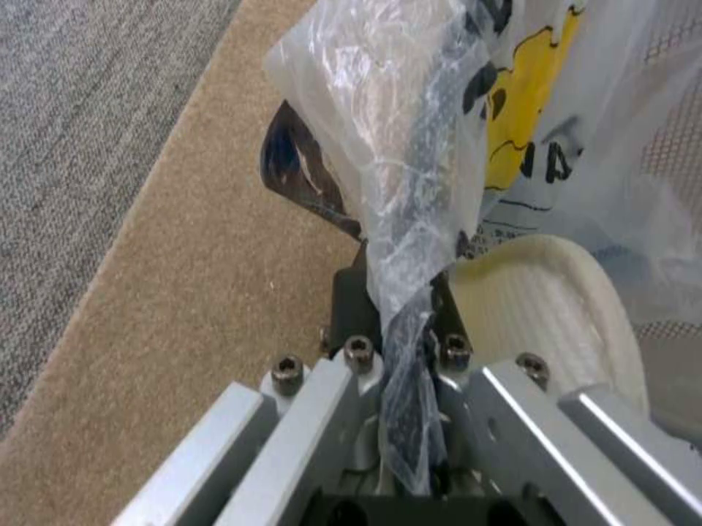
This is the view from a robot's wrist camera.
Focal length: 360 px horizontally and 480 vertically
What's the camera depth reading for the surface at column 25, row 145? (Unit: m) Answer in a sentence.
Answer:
Looking through the camera, the surface at column 25, row 145 is about 0.356 m away.
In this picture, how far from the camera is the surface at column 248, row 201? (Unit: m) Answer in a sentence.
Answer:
The surface at column 248, row 201 appears at a camera distance of 0.368 m.
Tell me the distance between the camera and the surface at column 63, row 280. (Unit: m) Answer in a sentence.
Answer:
The camera's distance to the surface at column 63, row 280 comes out to 0.318 m.
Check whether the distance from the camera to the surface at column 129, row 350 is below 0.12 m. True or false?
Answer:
False.
